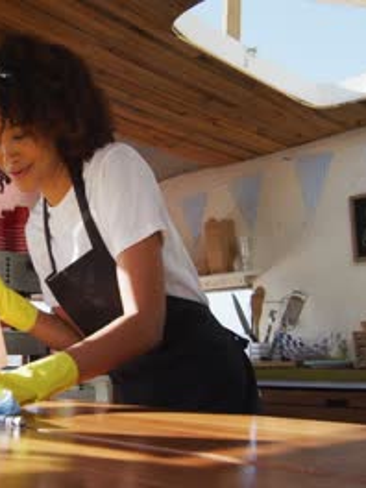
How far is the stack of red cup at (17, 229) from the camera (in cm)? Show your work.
Endpoints: (17, 206), (13, 251)
Real size ~ 26.9 cm
Size in pixels = sqrt((17 - 13)**2 + (251 - 206)**2) = 45 px
Focal length ~ 660 px
Distance from the camera = focal length * real size / size in pixels = 660 * 26.9 / 45 = 394.5 cm
